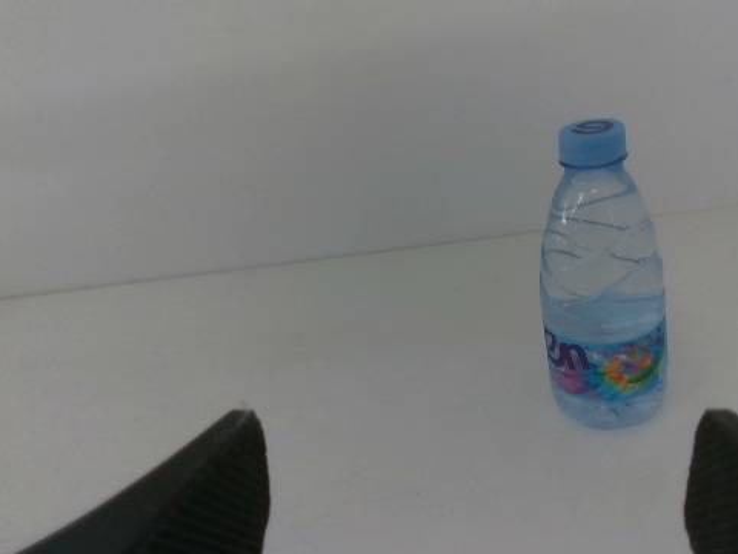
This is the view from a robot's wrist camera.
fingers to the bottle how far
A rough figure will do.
approx. 230 mm
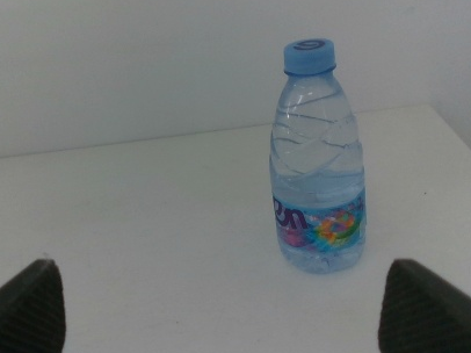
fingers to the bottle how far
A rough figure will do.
approx. 228 mm
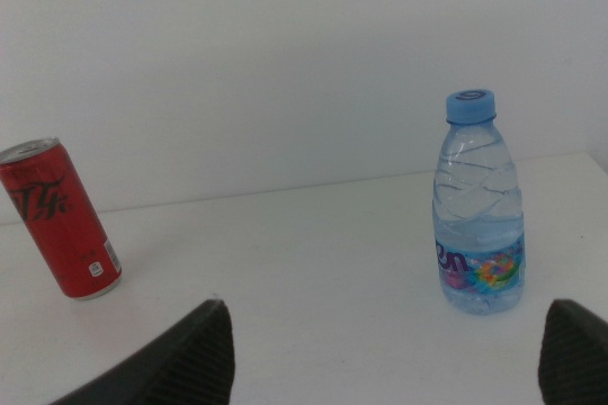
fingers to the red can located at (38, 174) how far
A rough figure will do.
approx. 427 mm
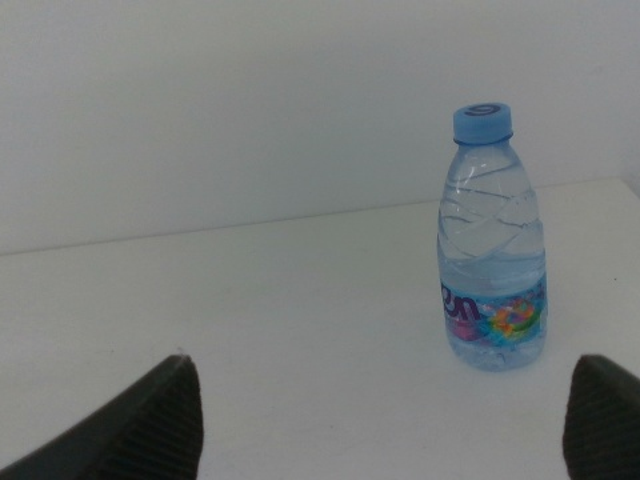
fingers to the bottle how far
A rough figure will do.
approx. 224 mm
